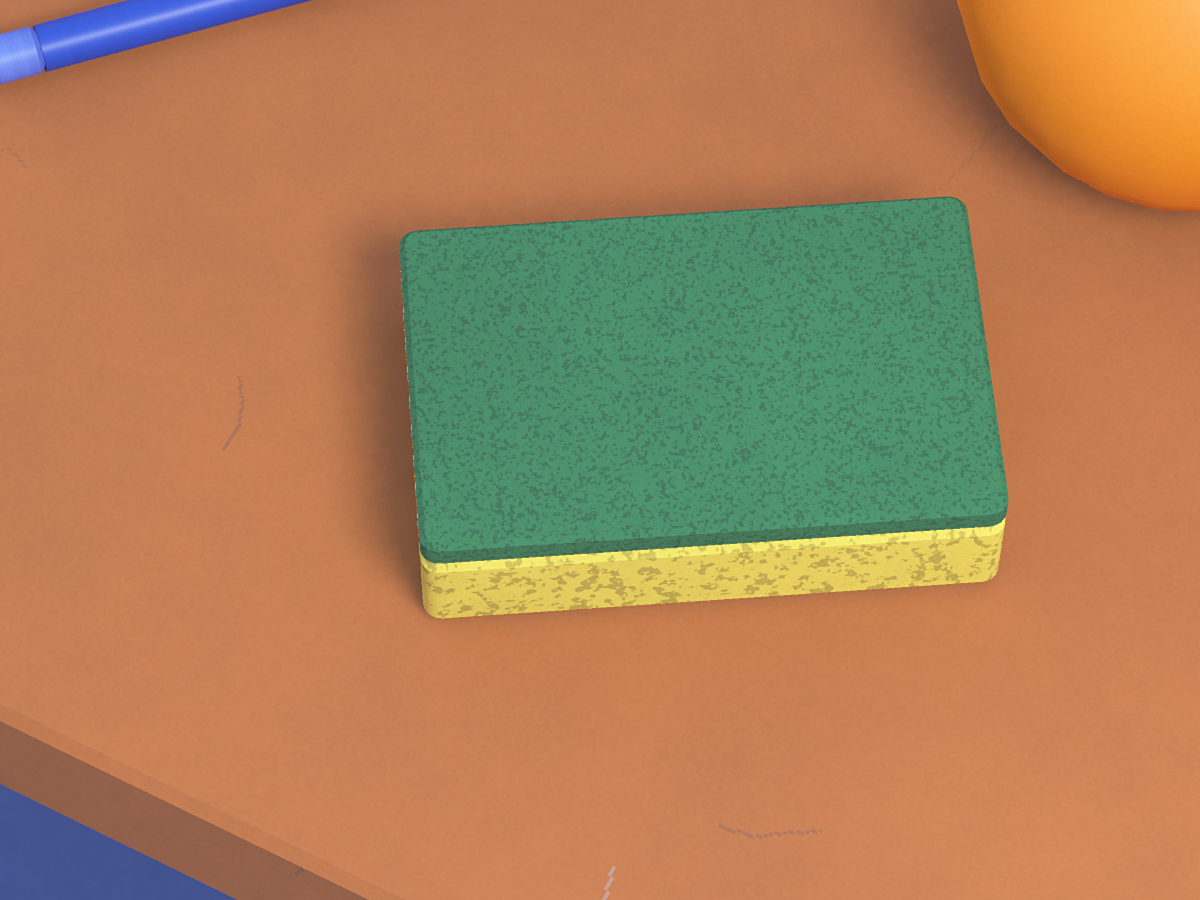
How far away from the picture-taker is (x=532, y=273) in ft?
2.594

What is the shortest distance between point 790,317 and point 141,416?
0.114 meters

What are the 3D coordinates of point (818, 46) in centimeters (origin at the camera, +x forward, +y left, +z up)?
(84.7, -4.0, 7.3)

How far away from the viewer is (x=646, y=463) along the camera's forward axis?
2.531 ft

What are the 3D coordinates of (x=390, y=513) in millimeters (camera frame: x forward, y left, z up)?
(796, 36, -11)

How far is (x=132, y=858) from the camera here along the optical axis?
171.0cm

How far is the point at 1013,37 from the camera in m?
0.788

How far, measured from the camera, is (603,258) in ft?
2.599

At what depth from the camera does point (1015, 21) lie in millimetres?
786

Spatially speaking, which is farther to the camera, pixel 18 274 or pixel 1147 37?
pixel 18 274

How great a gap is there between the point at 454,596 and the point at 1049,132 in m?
0.129

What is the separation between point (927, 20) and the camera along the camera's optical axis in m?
0.850

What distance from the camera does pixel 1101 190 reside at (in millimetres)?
809

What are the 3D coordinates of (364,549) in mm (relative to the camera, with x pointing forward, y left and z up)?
(792, 40, -17)

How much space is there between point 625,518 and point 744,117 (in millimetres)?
104

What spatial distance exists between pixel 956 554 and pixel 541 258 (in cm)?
8.6

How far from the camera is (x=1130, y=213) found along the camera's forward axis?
82.8 centimetres

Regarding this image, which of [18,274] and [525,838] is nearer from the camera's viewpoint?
[525,838]

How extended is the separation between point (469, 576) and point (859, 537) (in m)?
0.065

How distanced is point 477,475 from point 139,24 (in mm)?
123
